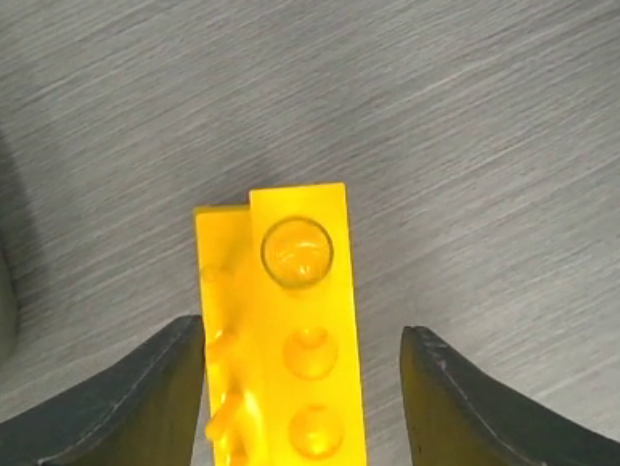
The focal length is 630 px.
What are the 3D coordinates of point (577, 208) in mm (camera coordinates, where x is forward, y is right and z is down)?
(343, 146, -13)

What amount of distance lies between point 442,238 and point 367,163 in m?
0.058

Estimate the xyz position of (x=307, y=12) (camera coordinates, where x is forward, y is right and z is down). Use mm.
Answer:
(351, -1, -121)

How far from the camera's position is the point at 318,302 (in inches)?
9.82

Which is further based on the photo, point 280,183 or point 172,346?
point 280,183

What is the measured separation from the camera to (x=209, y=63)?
0.349 meters

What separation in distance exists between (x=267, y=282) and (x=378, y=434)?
0.136m

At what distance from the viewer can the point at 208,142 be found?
346 millimetres

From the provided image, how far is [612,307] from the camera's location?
340mm

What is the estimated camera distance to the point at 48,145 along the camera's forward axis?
34.6cm

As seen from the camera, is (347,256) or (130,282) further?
(130,282)

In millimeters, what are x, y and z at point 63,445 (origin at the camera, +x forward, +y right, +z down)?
(75, -30, 26)

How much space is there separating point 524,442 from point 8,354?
0.311 meters

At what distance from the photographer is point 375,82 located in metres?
0.348

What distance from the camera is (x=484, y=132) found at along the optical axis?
346mm

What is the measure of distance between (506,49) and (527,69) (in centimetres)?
1.6

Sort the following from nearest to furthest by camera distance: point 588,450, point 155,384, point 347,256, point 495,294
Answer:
1. point 588,450
2. point 155,384
3. point 347,256
4. point 495,294

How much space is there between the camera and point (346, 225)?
25.1 cm

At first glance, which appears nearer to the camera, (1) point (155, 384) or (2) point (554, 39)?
(1) point (155, 384)

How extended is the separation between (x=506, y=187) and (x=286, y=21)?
5.93 inches

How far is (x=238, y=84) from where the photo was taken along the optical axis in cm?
34.8

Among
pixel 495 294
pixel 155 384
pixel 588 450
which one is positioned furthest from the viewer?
pixel 495 294

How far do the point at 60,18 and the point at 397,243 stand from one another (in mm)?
223
